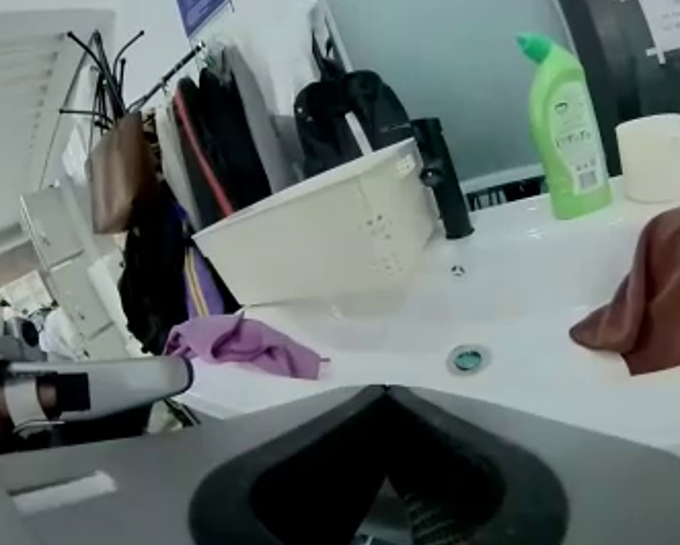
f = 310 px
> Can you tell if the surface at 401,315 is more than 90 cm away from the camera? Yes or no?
No
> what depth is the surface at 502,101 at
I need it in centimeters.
~95.8 cm
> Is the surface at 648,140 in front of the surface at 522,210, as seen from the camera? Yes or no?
Yes
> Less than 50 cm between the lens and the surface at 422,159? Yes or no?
Yes
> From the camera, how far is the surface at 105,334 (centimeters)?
~171.8 cm
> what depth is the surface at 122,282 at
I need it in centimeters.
~98.2 cm
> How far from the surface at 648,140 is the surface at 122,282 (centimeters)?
~133.5 cm
